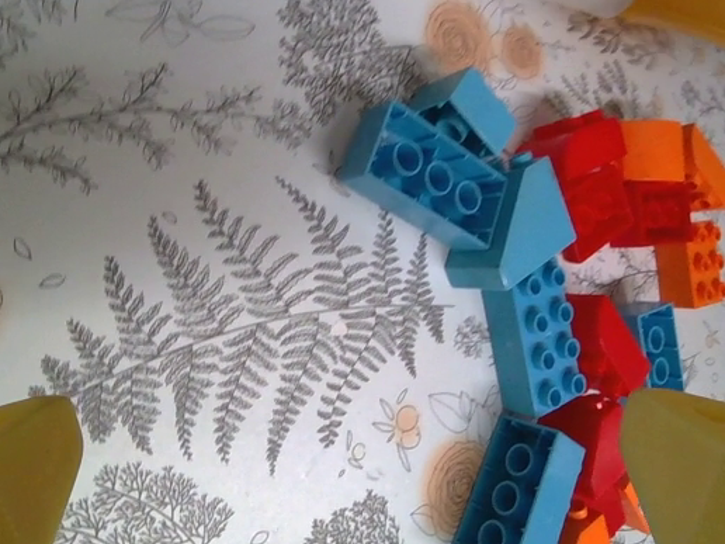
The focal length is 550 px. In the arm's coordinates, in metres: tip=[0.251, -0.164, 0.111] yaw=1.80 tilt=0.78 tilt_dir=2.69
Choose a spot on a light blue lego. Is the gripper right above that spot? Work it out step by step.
Light blue lego: at (520, 498)
Spot straight below the gripper: (187, 359)
Gap right in the image ≈ 0.127 m
Gap up in the image ≈ -0.062 m
Image right, in the arm's axes = (cos(yaw), sin(yaw)) = (cos(1.80), sin(1.80)) = (-0.227, 0.974)
Image up, in the arm's axes = (-sin(yaw), cos(yaw)) = (-0.974, -0.227)
Move = gap right × image right + gap up × image up = 0.127 × (-0.227, 0.974) + (-0.062) × (-0.974, -0.227) = (0.032, 0.138) m
Target = tip + move = (0.251, -0.164) + (0.032, 0.138) = (0.283, -0.026) m
Distance to move = √(0.032² + 0.138²) = 0.142 m
Lined up (within 0.02 m)? 0.142 ≥ 0.02, so no
